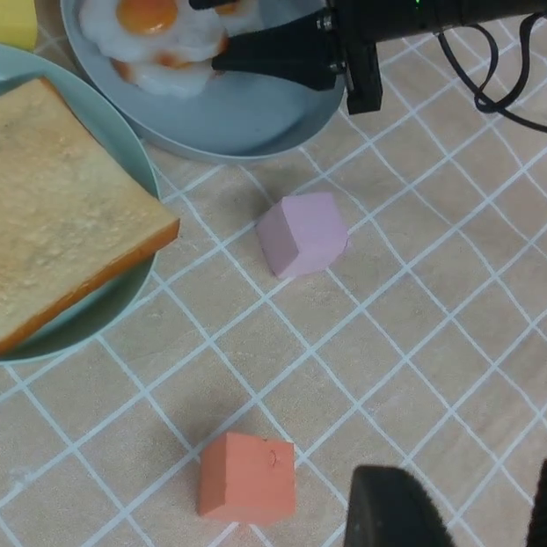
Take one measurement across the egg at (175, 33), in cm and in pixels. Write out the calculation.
Actual size ≈ 8.7 cm
Opposite edges: (83, 33), (226, 33)
Size in pixels = 226 − 83 = 143 px
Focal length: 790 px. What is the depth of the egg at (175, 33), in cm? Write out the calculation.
Depth = focal length × actual size ÷ size in pixels = 790 × 8.7 ÷ 143 = 48.1 cm
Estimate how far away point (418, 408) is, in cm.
45.9
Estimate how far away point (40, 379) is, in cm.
39.5
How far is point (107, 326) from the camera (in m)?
0.393
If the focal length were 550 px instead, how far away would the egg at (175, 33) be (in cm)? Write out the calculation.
Depth = focal length × actual size ÷ size in pixels = 550 × 8.7 ÷ 143 = 33.5 cm
